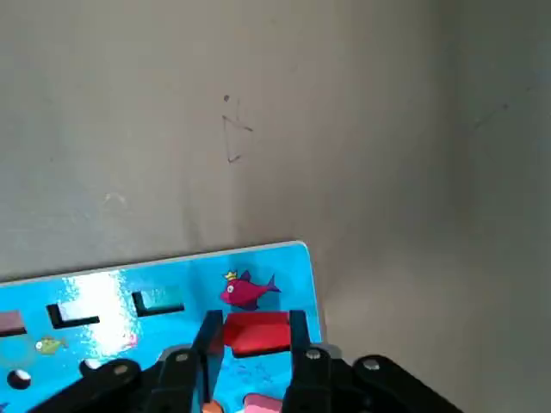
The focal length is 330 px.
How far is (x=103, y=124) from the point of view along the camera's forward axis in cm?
16.0

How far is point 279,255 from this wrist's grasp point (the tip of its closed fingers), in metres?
0.04

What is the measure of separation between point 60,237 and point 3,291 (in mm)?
42

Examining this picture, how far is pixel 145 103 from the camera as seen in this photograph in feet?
0.52

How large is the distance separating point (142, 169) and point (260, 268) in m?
0.08

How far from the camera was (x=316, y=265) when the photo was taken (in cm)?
17.7

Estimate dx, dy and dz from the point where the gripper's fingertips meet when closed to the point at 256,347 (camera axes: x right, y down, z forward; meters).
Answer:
(-0.002, 0.020, 0.022)

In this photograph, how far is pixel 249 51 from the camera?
0.509ft

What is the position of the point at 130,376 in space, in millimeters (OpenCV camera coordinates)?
(-44, 51, 101)

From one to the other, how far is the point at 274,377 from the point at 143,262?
9.6 cm

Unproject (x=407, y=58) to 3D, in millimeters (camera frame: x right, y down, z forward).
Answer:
(62, -71, 158)

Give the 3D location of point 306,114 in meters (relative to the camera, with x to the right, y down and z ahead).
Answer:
(0.015, -0.046, 0.162)

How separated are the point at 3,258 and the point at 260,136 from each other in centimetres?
14.8

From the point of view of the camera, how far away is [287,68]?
157mm

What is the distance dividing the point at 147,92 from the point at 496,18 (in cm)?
16.8

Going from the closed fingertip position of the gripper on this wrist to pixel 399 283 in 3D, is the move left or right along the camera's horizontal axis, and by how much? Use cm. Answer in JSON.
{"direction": "right", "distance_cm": 7.5}

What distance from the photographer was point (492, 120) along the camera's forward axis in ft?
0.54

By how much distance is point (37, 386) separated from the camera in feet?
0.61

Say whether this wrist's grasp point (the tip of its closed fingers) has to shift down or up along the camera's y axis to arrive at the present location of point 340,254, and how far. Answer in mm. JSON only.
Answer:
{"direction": "up", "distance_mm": 30}

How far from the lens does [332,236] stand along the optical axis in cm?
17.4

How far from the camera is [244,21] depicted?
0.500 ft

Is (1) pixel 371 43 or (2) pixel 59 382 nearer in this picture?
(1) pixel 371 43

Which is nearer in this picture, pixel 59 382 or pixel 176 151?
pixel 176 151

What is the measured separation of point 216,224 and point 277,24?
100mm

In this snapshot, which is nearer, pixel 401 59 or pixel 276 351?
pixel 401 59
